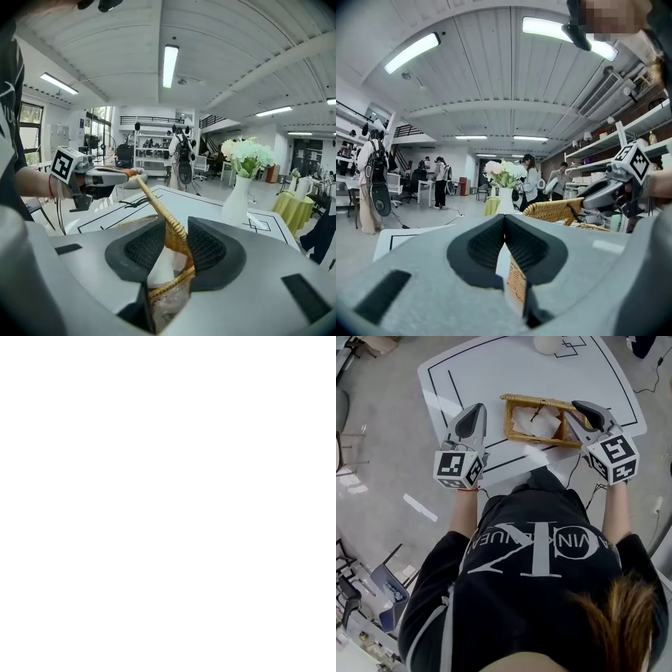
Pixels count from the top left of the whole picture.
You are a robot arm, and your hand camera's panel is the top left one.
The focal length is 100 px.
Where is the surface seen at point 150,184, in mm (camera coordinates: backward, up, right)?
(-2943, -483, -525)

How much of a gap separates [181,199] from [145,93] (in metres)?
3.68

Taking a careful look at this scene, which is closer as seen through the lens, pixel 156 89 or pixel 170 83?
pixel 170 83

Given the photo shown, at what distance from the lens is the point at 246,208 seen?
11.57 inches

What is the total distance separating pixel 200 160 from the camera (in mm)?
3350

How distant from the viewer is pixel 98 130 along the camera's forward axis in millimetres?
5874

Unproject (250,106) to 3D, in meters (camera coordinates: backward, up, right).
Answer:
(-2.525, 2.255, 2.949)

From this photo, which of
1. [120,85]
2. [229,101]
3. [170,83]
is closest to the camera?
[170,83]

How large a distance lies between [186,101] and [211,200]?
396.0cm

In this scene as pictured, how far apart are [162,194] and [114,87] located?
3.66 meters

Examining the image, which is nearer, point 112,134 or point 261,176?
point 261,176

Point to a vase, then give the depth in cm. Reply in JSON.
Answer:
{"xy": [235, 197], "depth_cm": 30.5}

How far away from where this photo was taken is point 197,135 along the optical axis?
3544mm

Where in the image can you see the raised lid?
[166,214]

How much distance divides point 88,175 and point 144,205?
0.33 metres

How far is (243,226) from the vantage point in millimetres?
302

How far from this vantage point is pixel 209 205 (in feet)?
1.59

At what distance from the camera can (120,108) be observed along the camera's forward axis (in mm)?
7249

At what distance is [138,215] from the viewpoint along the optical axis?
39.4 centimetres
